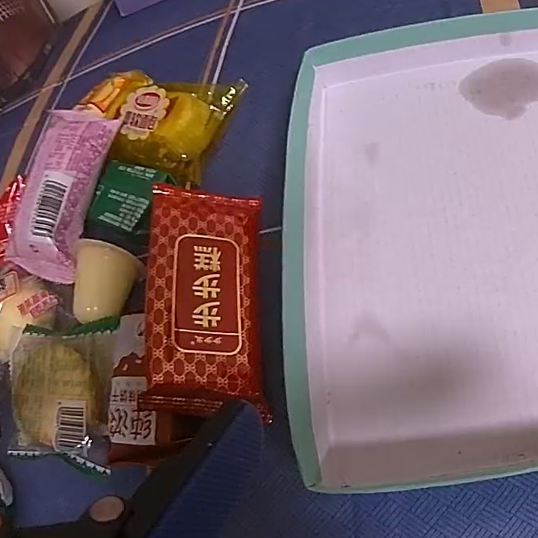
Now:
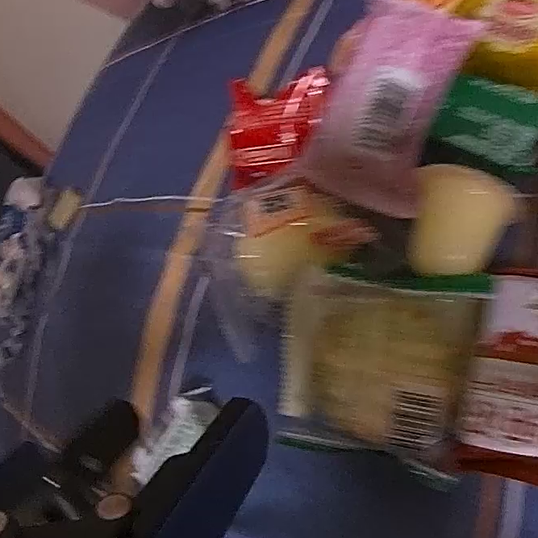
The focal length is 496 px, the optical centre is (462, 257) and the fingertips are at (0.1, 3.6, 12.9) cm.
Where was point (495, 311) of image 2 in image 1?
[118, 342]
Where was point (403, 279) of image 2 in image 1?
[73, 329]
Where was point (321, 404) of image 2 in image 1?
[20, 424]
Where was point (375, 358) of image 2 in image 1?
[46, 386]
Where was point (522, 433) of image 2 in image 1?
[140, 428]
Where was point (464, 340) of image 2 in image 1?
[97, 366]
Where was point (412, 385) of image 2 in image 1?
[67, 401]
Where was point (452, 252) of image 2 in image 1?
[88, 305]
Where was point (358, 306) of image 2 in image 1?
[35, 351]
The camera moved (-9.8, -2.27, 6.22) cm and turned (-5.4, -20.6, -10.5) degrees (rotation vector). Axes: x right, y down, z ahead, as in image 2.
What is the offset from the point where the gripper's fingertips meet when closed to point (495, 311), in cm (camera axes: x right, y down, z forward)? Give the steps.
In image 1: (118, 342)
Lens distortion: too large to triangulate
Estimated depth ≈ 17.4 cm
Right of the camera = (x - centre x) · depth / focal length = (495 - 462) · 17.4 / 496 = 1.2 cm
Down from the camera = (y - centre y) · depth / focal length = (311 - 257) · 17.4 / 496 = 1.9 cm
Offset = (right, down, depth) - fingertips = (1.2, 1.9, 17.4) - (0.1, 3.6, 12.9) = (1.1, -1.7, 4.5) cm
Would closing now pinch that exact spot? no
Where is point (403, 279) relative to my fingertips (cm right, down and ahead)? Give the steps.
In image 1: (73, 329)
Lens distortion: too large to triangulate
Estimated depth ≈ 19.3 cm
Right of the camera = (x - centre x) · depth / focal length = (403 - 462) · 19.3 / 496 = -2.3 cm
Down from the camera = (y - centre y) · depth / focal length = (279 - 257) · 19.3 / 496 = 0.9 cm
Offset = (right, down, depth) - fingertips = (-2.3, 0.9, 19.3) - (0.1, 3.6, 12.9) = (-2.4, -2.7, 6.4) cm
Would closing now pinch that exact spot? no
